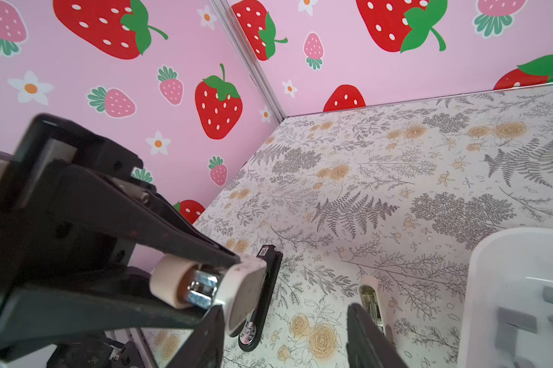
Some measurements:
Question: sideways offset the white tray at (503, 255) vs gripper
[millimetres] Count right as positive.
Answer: +225

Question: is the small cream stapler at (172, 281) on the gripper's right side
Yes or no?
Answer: no

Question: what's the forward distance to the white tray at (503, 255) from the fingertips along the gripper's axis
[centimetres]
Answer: 12.3

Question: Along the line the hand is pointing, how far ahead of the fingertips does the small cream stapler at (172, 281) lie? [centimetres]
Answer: 1.5

